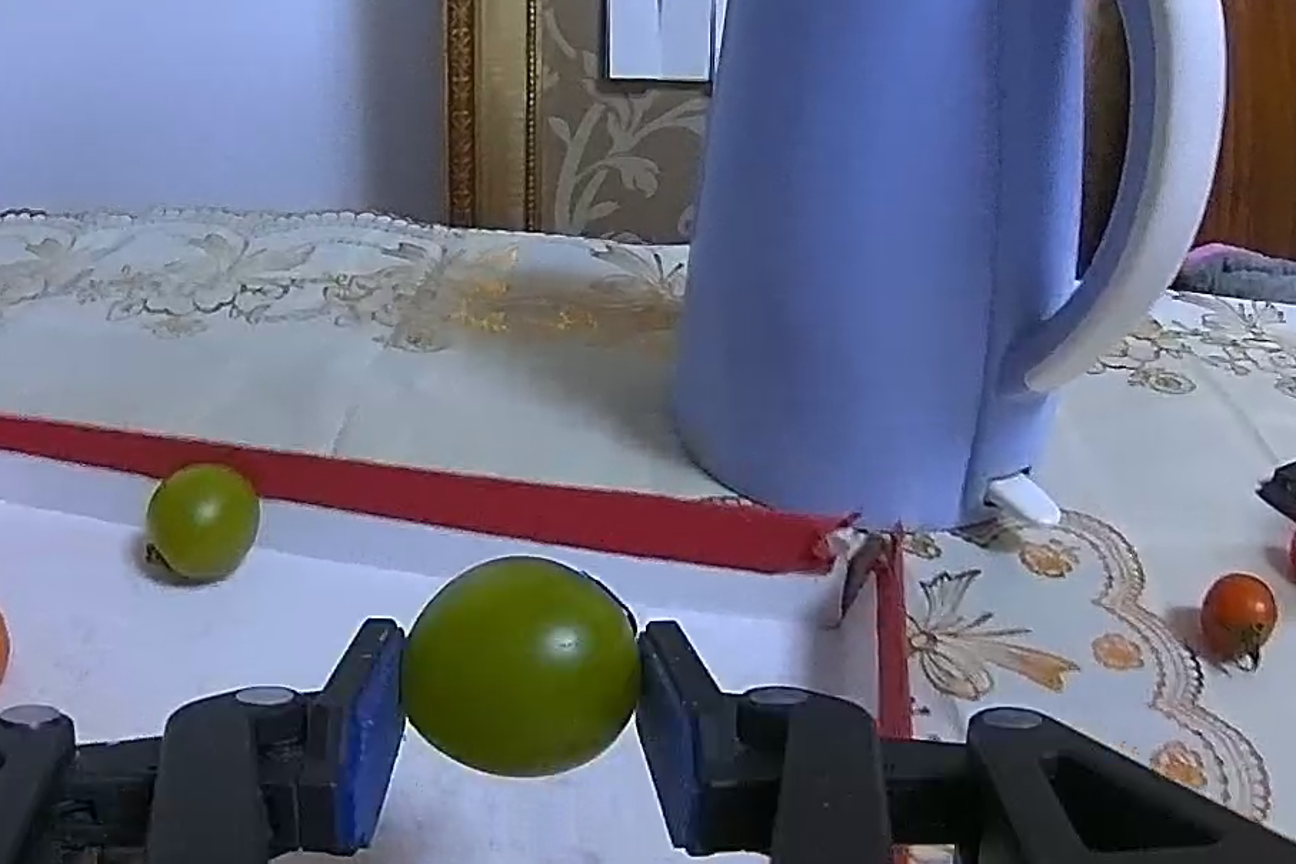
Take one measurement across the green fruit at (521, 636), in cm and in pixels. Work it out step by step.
Physical size ≈ 2.9 cm
Endpoints: (521, 557), (521, 776)
Apparent size = 776 - 557 = 219 px
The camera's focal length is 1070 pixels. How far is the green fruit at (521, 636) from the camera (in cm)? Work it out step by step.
Distance = focal length · physical size / apparent size = 1070 · 2.9 / 219 = 14.2 cm
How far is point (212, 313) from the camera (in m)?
0.524
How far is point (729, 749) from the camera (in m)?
0.097
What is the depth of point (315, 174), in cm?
96.6
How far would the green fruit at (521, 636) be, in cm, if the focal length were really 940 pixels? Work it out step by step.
Distance = focal length · physical size / apparent size = 940 · 2.9 / 219 = 12.4 cm
